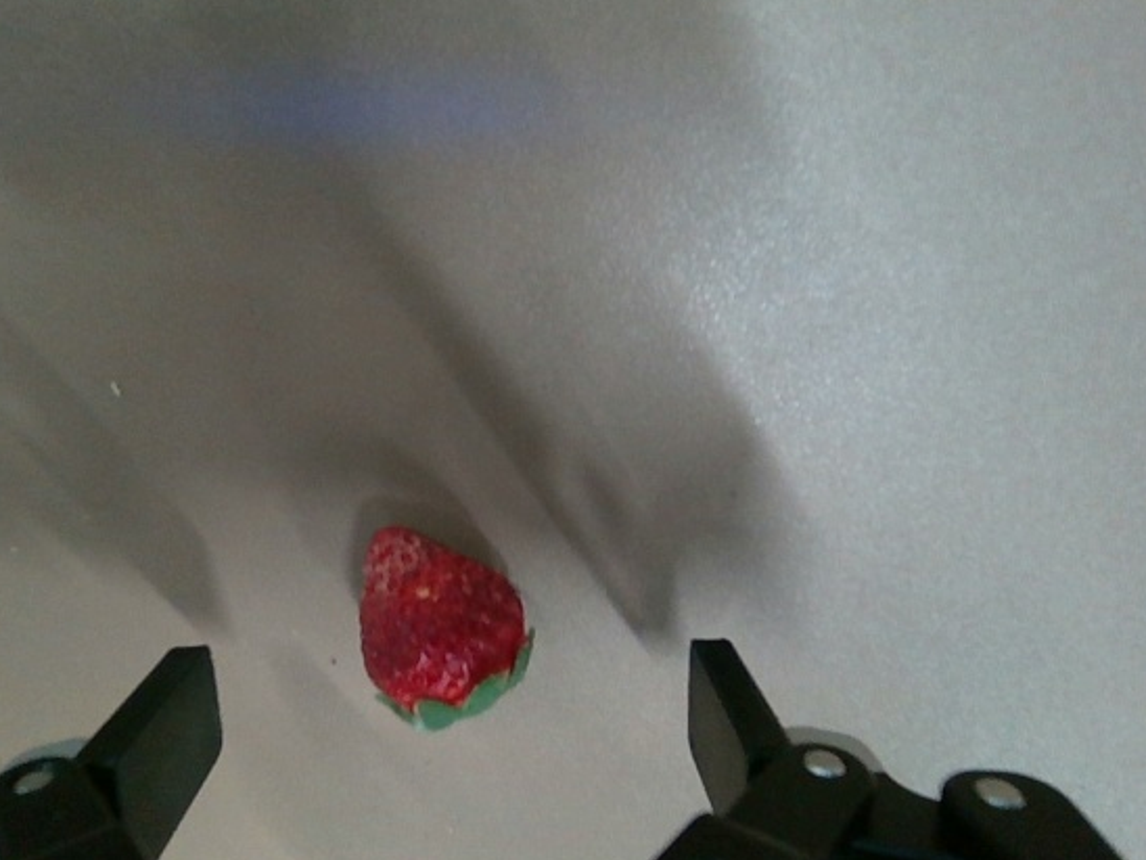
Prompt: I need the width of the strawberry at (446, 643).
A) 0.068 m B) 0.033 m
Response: B)

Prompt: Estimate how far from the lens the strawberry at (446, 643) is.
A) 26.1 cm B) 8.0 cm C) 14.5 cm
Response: C)

